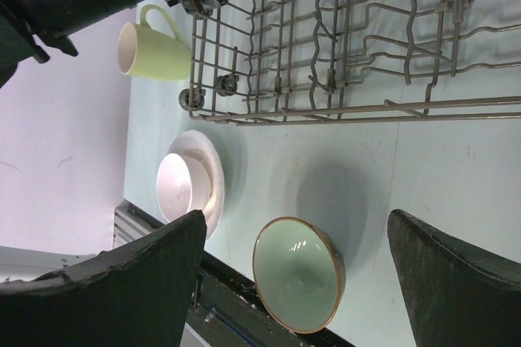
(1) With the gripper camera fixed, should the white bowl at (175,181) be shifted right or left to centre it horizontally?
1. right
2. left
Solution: 1
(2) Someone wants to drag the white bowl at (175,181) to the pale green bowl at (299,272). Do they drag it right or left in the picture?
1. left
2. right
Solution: 2
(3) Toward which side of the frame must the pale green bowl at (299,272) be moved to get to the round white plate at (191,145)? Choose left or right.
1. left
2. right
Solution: 1
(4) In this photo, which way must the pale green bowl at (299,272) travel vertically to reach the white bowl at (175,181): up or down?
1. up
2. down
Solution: 1
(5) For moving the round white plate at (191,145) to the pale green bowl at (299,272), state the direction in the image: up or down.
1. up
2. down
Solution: 2
